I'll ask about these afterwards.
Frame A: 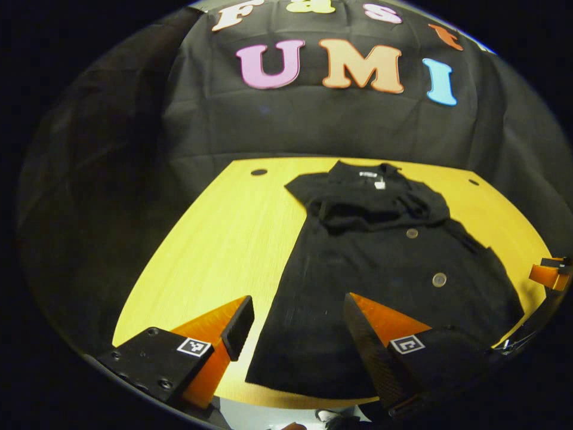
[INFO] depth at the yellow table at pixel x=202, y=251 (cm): 29.5
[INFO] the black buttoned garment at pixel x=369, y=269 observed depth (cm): 22.6
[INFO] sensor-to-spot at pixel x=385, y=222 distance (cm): 29.2
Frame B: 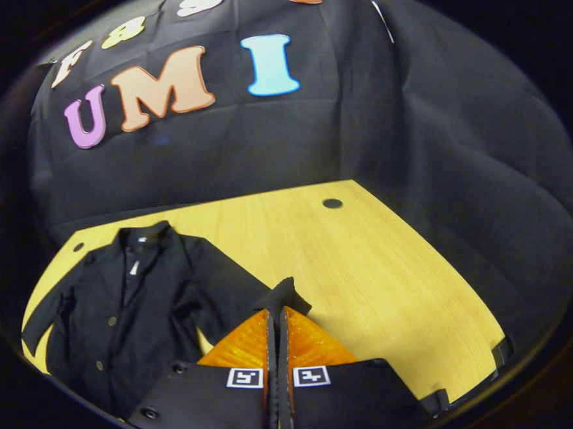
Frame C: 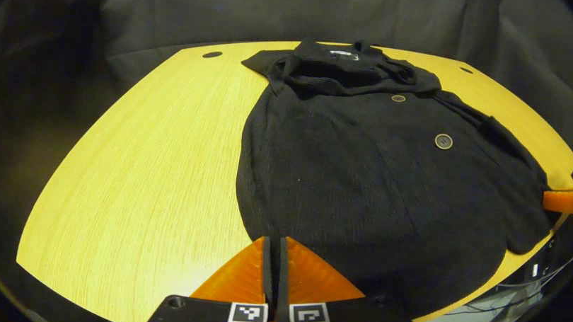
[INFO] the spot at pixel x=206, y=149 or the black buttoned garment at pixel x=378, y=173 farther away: spot at pixel x=206, y=149
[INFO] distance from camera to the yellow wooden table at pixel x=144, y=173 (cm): 19.0
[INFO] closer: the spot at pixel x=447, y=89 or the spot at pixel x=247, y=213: spot at pixel x=247, y=213
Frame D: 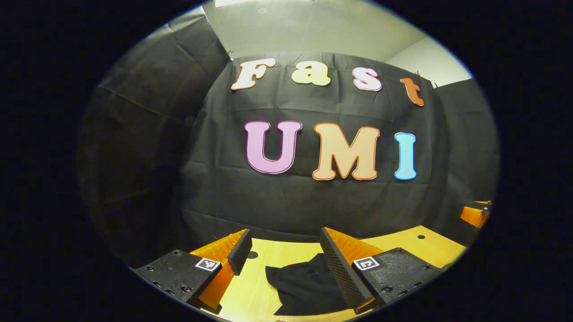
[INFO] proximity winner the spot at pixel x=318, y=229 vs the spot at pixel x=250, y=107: spot at pixel x=318, y=229
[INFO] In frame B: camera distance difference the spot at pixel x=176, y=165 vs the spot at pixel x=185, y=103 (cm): 11.1
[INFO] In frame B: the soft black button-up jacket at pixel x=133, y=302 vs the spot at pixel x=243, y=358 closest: spot at pixel x=243, y=358
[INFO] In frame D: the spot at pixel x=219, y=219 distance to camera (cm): 67.0
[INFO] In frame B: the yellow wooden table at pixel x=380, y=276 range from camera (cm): 31.7
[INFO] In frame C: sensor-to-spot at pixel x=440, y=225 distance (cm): 14.0
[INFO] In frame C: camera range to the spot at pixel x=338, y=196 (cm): 17.0
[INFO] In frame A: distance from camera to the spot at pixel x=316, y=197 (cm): 35.3
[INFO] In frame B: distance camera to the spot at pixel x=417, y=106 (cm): 56.7
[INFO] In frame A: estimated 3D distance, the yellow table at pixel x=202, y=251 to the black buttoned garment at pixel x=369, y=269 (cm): 26.4
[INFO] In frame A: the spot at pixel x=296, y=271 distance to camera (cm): 24.0
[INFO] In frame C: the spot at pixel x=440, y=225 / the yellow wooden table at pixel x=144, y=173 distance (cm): 27.1
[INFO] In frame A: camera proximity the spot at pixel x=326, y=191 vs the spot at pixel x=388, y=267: spot at pixel x=388, y=267
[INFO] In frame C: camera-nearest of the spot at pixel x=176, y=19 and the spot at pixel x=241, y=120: spot at pixel x=241, y=120
